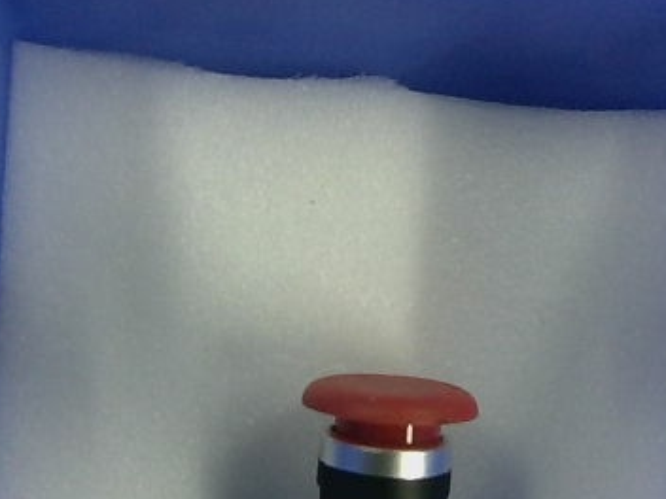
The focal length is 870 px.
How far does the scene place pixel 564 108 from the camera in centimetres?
22.9

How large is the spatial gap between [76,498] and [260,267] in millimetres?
72

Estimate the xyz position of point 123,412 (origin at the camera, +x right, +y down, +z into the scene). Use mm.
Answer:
(-51, 40, 214)

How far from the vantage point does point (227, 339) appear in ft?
0.714

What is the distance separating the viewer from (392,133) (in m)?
0.222

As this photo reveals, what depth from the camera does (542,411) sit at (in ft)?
0.744

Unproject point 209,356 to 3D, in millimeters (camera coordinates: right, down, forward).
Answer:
(-31, 27, 217)

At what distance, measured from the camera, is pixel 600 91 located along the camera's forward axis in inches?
8.91

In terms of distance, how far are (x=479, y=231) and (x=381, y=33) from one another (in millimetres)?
56

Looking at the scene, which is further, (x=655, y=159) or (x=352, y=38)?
(x=655, y=159)

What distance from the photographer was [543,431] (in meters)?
0.227

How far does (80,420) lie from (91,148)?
0.066 m

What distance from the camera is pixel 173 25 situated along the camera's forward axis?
0.206 metres

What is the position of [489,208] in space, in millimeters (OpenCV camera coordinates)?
(40, -10, 225)

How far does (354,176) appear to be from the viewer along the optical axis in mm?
221

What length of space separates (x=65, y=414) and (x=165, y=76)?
0.086 m

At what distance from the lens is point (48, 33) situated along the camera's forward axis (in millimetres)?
209

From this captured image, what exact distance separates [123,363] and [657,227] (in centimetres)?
14.2

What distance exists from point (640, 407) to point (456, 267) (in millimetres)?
62
